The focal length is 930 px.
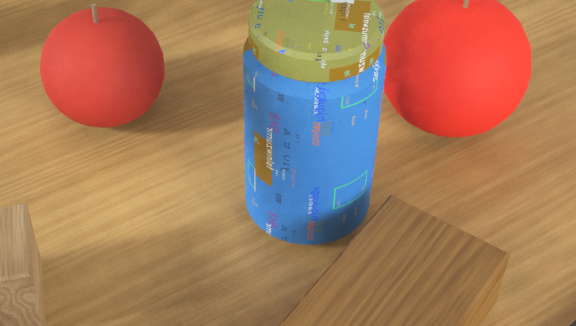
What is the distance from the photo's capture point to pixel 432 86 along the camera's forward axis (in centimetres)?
46.2

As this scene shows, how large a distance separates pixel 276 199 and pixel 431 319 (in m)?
0.094

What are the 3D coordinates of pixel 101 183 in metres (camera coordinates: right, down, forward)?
(-0.095, 0.011, 0.477)

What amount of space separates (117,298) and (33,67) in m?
0.180

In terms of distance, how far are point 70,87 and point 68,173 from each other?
0.045 metres

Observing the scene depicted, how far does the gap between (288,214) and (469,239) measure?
8.3 cm

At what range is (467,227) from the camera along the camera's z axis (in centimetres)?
46.1

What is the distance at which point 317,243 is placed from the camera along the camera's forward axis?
0.443 meters

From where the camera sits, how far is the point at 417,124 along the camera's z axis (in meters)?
0.486

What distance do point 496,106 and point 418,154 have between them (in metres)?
0.052

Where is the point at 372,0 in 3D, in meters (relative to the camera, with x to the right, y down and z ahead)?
(0.036, -0.069, 0.396)

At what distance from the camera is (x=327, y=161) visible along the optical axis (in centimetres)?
40.5

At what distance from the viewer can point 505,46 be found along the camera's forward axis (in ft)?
1.513

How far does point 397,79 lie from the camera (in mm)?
475

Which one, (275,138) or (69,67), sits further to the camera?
(69,67)

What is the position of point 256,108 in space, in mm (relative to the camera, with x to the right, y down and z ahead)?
(-13, -23, 400)

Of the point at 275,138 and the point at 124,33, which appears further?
the point at 124,33

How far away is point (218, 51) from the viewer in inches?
21.93

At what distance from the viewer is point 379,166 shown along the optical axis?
0.490 meters

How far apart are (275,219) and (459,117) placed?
0.109m
